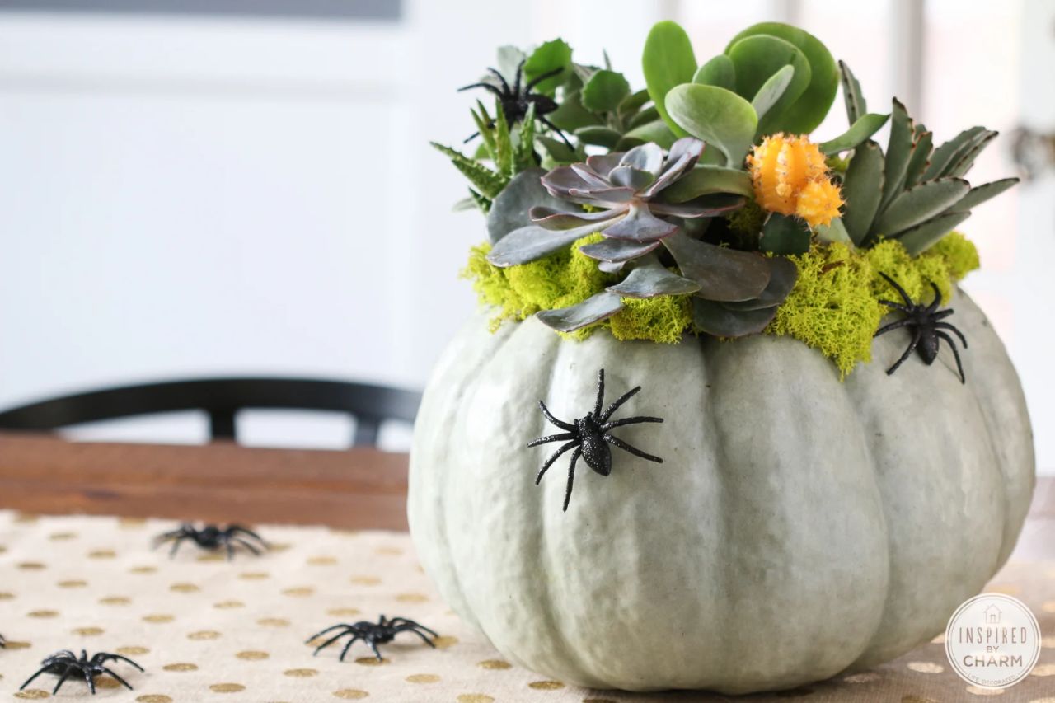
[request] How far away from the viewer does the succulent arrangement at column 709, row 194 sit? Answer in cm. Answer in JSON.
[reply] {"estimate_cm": 68.7}
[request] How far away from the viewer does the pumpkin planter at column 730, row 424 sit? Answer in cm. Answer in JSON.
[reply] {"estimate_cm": 68.6}
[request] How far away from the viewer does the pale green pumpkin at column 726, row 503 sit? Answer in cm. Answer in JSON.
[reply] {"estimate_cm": 68.2}
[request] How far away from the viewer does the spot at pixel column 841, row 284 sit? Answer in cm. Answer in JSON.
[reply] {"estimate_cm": 70.5}
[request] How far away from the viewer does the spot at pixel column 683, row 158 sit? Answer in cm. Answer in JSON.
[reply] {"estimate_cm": 65.1}
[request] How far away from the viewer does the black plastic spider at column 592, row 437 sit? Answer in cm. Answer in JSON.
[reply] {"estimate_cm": 67.4}
